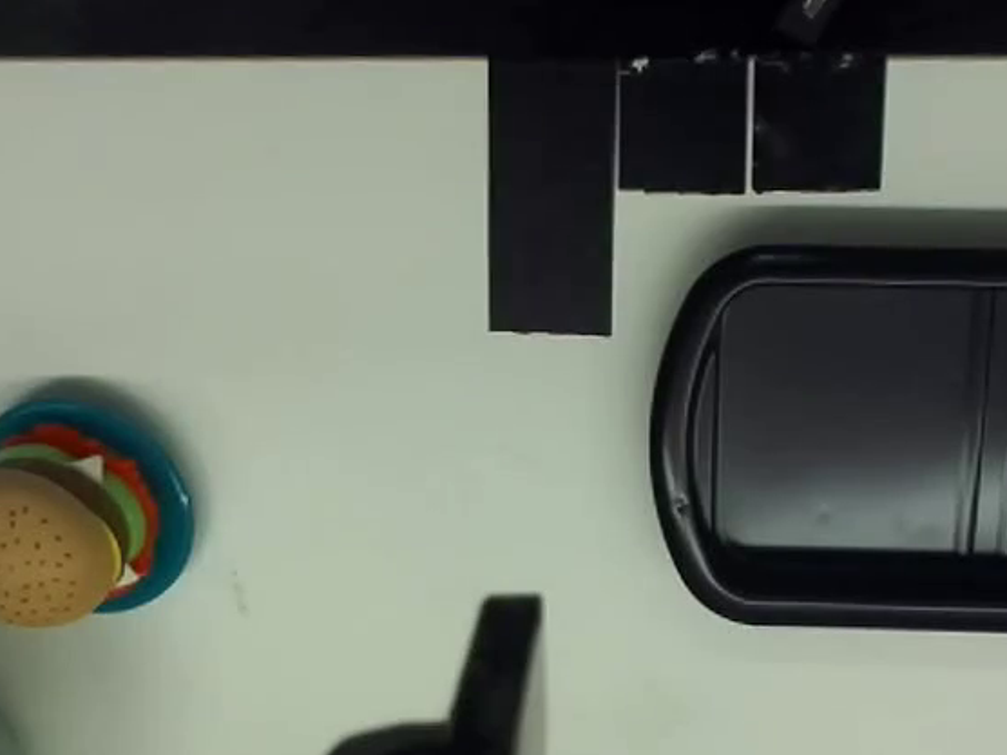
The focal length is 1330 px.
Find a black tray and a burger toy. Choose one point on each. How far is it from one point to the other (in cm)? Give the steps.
Black tray: pixel (995, 440), depth ≈ 53.8 cm
Burger toy: pixel (69, 516), depth ≈ 51.6 cm
Difference in the image plane ≈ 36.7 cm
Depth difference = 53.8 - 51.6 = 2.2 cm
Total distance = sqrt(difference in the image plane^2 + depth difference^2) = sqrt(36.7^2 + 2.2^2) = 36.8 cm
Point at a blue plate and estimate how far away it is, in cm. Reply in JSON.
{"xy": [109, 426], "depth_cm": 55.1}
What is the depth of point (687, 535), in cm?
54.1
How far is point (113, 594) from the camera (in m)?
0.564
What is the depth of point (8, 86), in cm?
52.3
